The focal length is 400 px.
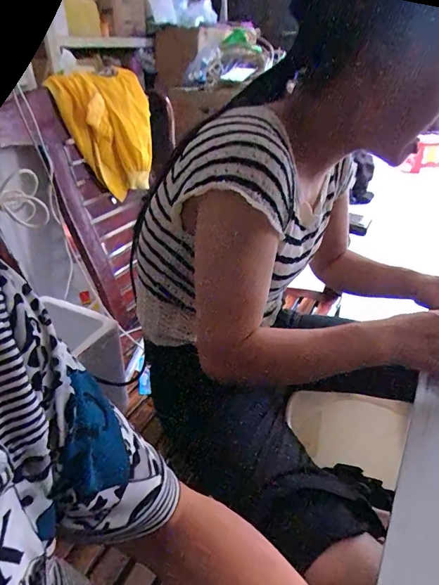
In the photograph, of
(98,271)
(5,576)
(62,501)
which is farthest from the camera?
(98,271)

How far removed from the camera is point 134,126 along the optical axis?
39.74 inches

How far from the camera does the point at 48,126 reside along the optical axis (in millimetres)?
886

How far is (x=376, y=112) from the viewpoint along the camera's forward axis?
1.374 ft

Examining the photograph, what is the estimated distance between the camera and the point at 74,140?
92.2 cm

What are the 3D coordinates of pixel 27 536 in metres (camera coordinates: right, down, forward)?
(-0.105, 0.133, 0.220)

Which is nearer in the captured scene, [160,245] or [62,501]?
[62,501]

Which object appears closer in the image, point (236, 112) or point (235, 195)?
point (235, 195)

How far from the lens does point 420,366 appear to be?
19.41 inches

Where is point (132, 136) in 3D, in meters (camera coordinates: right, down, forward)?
(-0.216, -0.388, 1.006)

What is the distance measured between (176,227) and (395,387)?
0.398 m

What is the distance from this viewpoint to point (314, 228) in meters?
0.619

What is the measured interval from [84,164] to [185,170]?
1.840 ft

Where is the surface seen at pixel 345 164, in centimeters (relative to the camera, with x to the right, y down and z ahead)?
(20.2, -20.7, 65.0)

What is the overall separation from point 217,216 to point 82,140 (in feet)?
2.072

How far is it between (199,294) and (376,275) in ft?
1.111

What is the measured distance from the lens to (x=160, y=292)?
2.015ft

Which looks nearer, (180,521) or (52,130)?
(180,521)

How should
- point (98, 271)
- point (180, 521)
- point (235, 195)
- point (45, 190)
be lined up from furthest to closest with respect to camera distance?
point (98, 271), point (45, 190), point (235, 195), point (180, 521)

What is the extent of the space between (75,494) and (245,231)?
11.84 inches

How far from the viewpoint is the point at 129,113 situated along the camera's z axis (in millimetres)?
1001

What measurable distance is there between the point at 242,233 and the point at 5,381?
29.9 centimetres

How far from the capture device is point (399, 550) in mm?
434
